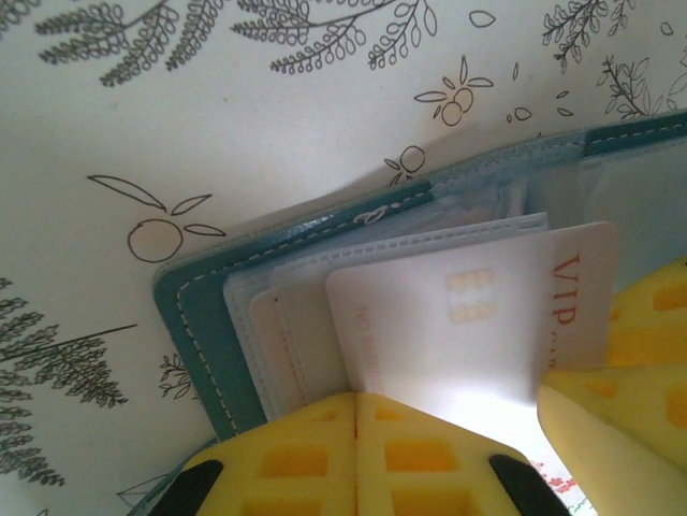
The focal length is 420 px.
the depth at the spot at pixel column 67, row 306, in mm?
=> about 69 mm
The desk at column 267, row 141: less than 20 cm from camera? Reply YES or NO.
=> YES
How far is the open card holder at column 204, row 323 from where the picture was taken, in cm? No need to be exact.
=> about 8 cm
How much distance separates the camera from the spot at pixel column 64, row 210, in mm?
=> about 64 mm
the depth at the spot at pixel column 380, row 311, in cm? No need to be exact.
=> about 8 cm
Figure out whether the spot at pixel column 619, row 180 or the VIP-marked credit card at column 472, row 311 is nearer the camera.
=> the VIP-marked credit card at column 472, row 311
